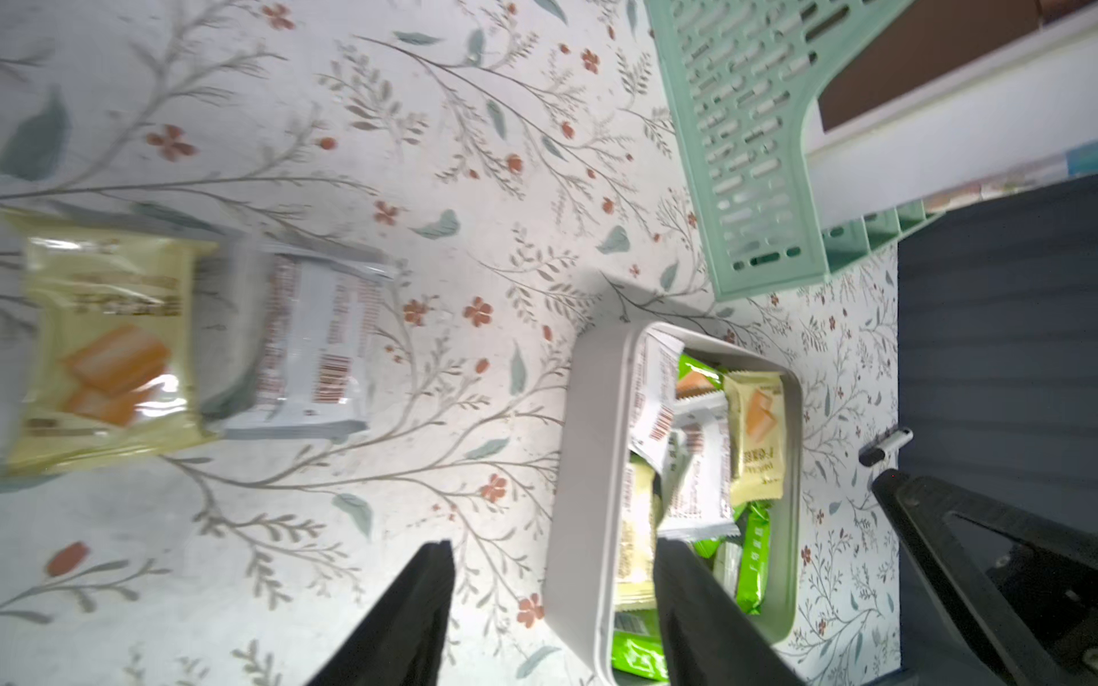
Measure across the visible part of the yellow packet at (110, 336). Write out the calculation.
Physical size ≈ 7.5 cm
Endpoints: (110, 229), (111, 460)
Apparent size = √((111 − 110)² + (460 − 229)²) = 231 px
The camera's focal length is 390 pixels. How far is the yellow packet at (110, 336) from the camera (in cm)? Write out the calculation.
Depth = focal length × physical size / apparent size = 390 × 7.5 / 231 = 12.7 cm
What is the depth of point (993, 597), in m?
0.155
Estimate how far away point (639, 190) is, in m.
0.303
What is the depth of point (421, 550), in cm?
8.7
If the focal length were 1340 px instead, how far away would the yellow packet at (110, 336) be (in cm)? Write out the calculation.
Depth = focal length × physical size / apparent size = 1340 × 7.5 / 231 = 43.5 cm
